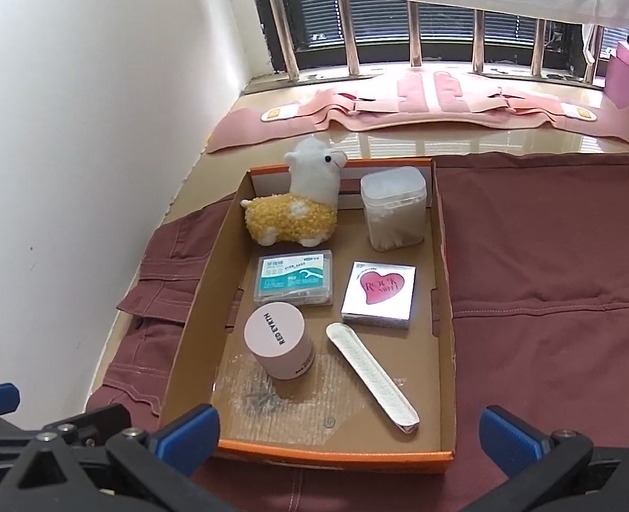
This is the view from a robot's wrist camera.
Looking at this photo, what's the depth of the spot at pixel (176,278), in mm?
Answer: I'd say 474 mm.
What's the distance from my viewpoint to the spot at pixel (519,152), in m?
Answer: 0.542 m.
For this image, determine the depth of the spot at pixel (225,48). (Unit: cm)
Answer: About 77.7 cm.
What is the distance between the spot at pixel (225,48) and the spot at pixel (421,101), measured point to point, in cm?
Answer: Around 43.5 cm, point to point.
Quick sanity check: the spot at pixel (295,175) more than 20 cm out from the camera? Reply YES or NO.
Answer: YES
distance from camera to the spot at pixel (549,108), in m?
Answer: Its depth is about 0.610 m.
